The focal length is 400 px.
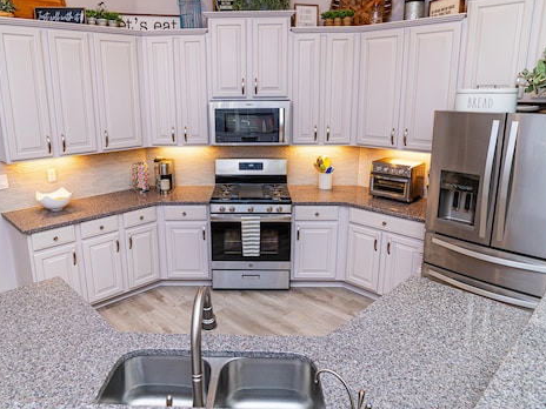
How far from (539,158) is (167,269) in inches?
124

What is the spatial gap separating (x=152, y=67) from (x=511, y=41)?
2.95 meters

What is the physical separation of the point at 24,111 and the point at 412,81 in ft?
10.6

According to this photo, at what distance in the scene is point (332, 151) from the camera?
436cm

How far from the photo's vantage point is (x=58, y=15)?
312 cm

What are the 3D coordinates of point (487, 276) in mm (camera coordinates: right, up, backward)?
(1457, -490, -2894)

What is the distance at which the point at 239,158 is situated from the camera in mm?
4293

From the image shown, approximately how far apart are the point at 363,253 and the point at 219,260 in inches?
53.4

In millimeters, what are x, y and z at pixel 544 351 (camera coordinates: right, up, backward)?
(738, -403, -1180)

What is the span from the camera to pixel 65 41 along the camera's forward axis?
123 inches

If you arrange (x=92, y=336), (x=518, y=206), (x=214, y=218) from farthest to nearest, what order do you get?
1. (x=214, y=218)
2. (x=518, y=206)
3. (x=92, y=336)

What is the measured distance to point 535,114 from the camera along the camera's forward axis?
249cm

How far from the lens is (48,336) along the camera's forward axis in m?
1.51

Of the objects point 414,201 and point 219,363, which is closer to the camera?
point 219,363

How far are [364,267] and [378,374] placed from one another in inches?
99.7

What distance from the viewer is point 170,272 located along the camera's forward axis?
3.98m

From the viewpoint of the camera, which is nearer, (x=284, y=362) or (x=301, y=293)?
(x=284, y=362)

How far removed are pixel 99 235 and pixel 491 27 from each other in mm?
3483

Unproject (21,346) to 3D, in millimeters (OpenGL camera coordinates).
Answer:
(-937, -528, -1444)

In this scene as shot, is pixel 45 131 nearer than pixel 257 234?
Yes

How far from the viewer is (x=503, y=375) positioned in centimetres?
105

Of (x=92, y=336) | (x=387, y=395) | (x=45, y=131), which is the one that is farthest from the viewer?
(x=45, y=131)

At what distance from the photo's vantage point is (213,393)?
1396mm
